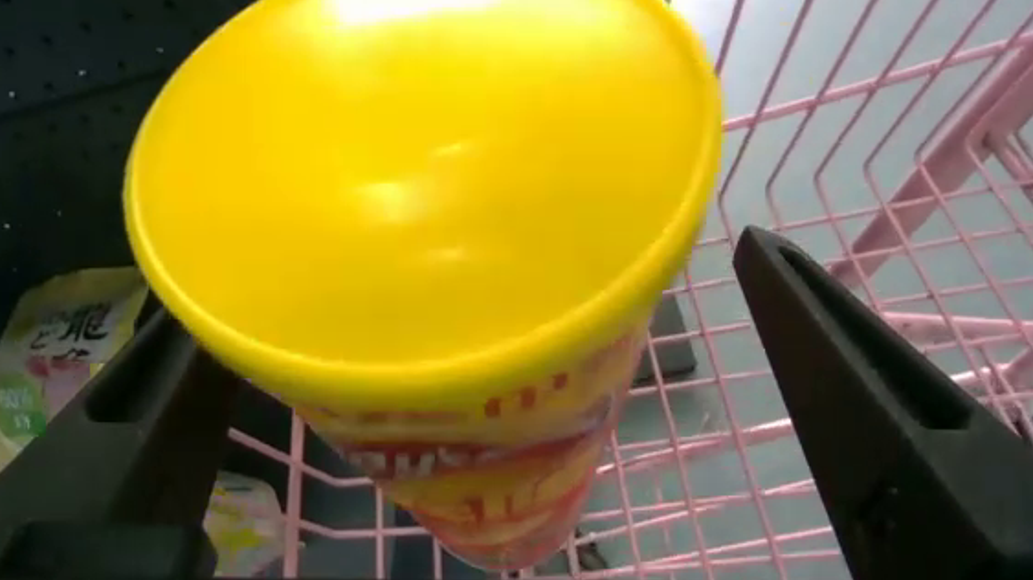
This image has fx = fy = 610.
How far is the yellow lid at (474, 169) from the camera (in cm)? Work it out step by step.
Physical span ≈ 6.4 cm
Edges: (128, 188), (716, 156)
Span in pixels = √((716 - 128)² + (188 - 156)²) = 589 px
Depth = focal length · physical span / span in pixels = 610 · 6.4 / 589 = 6.6 cm
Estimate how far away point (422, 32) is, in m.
0.075
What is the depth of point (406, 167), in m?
0.064
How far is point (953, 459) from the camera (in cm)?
7.1
